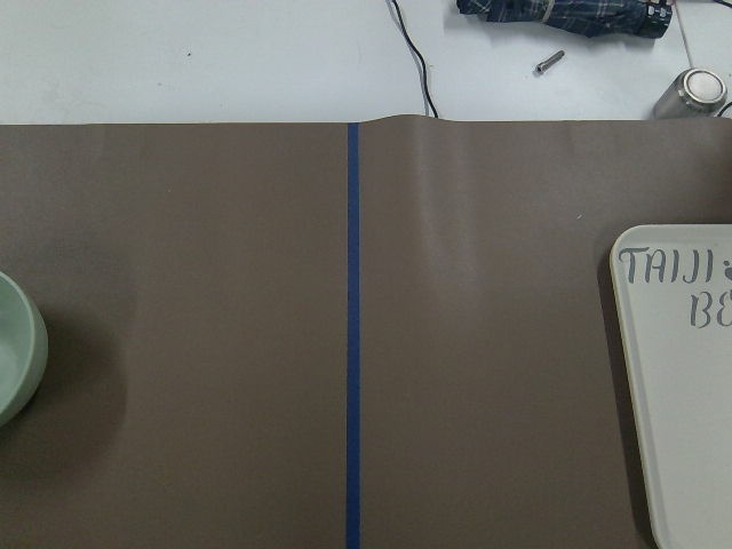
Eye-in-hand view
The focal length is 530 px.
What is the Euclidean distance between point (541, 26) and point (8, 260)? Report lengths in cm. Tell me briefly.
I get 64.0 cm.
I need the actual distance from point (255, 227) to point (699, 289), not the on-screen one. Report lengths in cm. Tell me briefly.
Around 37.3 cm, point to point.
Could you estimate how far point (8, 260) is from the camera? Report lengths in cm. Tell me briefly.
Point (8, 260) sits about 45.0 cm away.
Depth reading at point (44, 31)? Report lengths in cm. Tell me briefly.
About 66.0 cm.
I want to know how far point (691, 108) is from the camera. Report lengths in cm. Tell me briefly.
Close to 58.2 cm.
